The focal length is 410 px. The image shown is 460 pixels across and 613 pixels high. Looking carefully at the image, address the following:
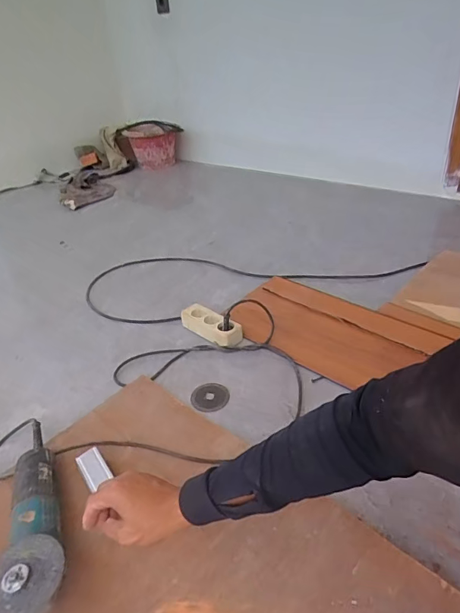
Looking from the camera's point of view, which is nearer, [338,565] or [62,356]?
[338,565]

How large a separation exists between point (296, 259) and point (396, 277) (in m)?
0.367

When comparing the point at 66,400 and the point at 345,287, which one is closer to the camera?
the point at 66,400

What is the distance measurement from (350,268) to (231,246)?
404 millimetres

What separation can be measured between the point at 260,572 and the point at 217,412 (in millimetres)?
290

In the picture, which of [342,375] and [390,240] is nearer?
[342,375]

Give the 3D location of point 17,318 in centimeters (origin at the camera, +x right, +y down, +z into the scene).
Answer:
(-58.7, 3.2, 114.7)

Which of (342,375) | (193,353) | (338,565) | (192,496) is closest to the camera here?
(192,496)

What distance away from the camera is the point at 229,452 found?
683 mm

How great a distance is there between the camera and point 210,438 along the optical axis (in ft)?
2.339

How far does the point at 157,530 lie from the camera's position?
1.458 feet

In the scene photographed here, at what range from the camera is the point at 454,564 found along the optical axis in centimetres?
52.8

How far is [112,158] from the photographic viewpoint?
2.445m

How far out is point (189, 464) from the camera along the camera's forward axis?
67.5 centimetres

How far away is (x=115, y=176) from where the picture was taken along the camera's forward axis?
7.458 ft

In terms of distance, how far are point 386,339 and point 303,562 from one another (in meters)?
0.483

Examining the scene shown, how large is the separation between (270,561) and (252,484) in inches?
7.54

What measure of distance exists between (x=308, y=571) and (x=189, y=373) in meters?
0.437

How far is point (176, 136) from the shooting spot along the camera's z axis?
2285 millimetres

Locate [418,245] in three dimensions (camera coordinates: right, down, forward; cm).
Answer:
(62.9, -20.6, 138.8)

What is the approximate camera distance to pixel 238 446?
2.265 ft

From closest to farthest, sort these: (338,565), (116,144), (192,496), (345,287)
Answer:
(192,496) → (338,565) → (345,287) → (116,144)

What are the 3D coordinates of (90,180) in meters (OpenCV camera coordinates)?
(-0.734, -0.662, 2.175)
